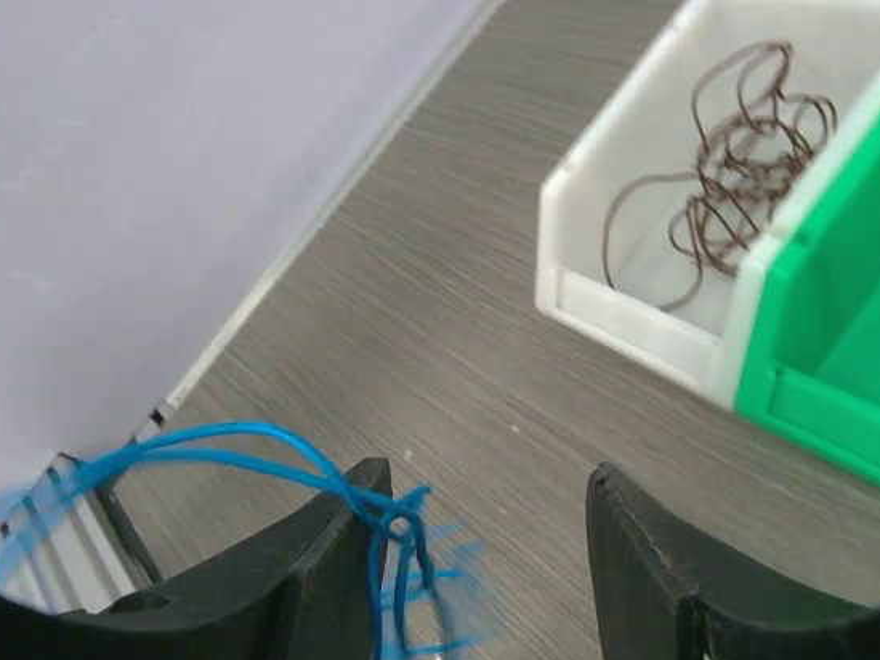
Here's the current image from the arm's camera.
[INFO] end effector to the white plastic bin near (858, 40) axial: 231 millimeters
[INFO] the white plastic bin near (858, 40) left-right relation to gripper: Right
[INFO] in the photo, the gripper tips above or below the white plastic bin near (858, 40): Below
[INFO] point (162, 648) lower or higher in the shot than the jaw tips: Lower
